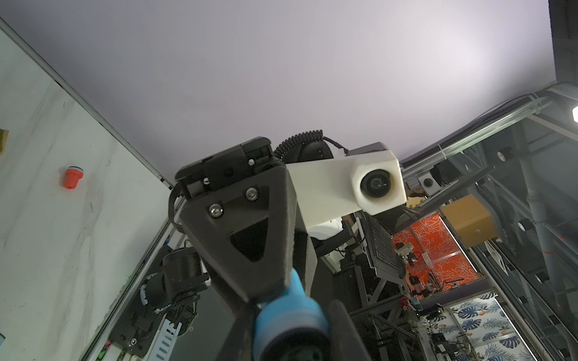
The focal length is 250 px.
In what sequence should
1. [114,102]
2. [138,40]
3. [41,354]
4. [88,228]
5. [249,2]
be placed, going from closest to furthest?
1. [41,354]
2. [88,228]
3. [249,2]
4. [138,40]
5. [114,102]

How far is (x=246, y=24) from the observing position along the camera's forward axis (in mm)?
542

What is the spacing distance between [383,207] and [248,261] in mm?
109

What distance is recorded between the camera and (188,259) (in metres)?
0.46

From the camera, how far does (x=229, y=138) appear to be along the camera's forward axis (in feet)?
2.24

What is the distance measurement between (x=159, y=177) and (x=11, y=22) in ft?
1.42

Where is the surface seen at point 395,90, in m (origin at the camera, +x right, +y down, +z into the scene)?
(0.258, -0.204, 0.603)

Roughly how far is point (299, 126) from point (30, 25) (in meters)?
0.63

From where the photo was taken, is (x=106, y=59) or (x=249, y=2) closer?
(x=249, y=2)

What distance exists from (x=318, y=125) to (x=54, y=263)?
57.4cm

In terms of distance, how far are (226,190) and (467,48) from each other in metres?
0.65

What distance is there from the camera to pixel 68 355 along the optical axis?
383mm

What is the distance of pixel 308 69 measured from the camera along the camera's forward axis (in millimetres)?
584

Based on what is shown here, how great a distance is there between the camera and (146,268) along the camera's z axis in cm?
54.1

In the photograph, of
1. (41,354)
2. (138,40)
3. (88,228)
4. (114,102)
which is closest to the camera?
(41,354)

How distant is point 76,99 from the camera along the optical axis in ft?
1.95

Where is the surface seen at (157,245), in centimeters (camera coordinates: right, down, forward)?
(-29.8, 13.8, 58.7)

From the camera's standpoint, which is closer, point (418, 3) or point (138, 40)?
point (418, 3)

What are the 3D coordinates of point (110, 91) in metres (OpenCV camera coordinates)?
(-0.440, -0.207, 0.628)

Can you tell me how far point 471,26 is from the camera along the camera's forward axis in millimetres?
525

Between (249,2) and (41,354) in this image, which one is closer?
(41,354)

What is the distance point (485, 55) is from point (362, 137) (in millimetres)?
315

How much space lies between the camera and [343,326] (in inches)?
3.18
